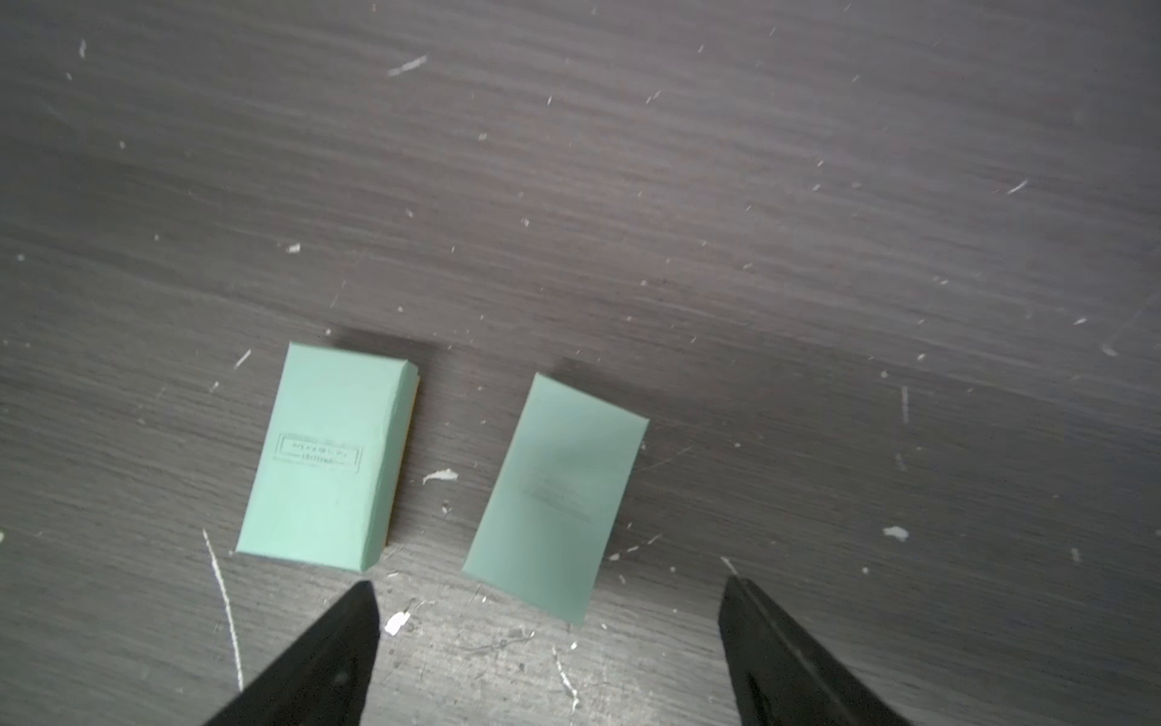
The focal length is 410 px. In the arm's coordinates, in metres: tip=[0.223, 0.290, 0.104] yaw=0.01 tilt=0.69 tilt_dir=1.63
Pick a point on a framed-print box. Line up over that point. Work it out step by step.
Framed-print box: at (326, 455)
Going straight down, the gripper lands at: (570, 548)
Error right in the image ≈ -0.099 m
Error up in the image ≈ 0.031 m
Image right, in the arm's axes = (cos(yaw), sin(yaw)) = (cos(0.01), sin(0.01)) = (1.000, 0.010)
Image up, in the arm's axes = (-sin(yaw), cos(yaw)) = (-0.010, 1.000)
Move = error right × image right + error up × image up = -0.099 × (1.000, 0.010) + 0.031 × (-0.010, 1.000) = (-0.099, 0.030) m
Goal = tip + move = (0.223, 0.290) + (-0.099, 0.030) = (0.124, 0.320) m
Distance to move = √((-0.099)² + 0.030²) = 0.103 m
Lined up to begin with (within 0.02 m)? 0.103 ≥ 0.02, so no
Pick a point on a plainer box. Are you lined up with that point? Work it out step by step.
Plainer box: at (557, 489)
Going straight down, the gripper lands at: (570, 548)
Error right in the image ≈ -0.005 m
Error up in the image ≈ 0.019 m
Image right, in the arm's axes = (cos(yaw), sin(yaw)) = (cos(0.01), sin(0.01)) = (1.000, 0.010)
Image up, in the arm's axes = (-sin(yaw), cos(yaw)) = (-0.010, 1.000)
Move = error right × image right + error up × image up = -0.005 × (1.000, 0.010) + 0.019 × (-0.010, 1.000) = (-0.005, 0.019) m
Goal = tip + move = (0.223, 0.290) + (-0.005, 0.019) = (0.218, 0.309) m
Distance to move = √((-0.005)² + 0.019²) = 0.01965 m
Lined up (within 0.02 m)? 0.01965 < 0.02, so yes
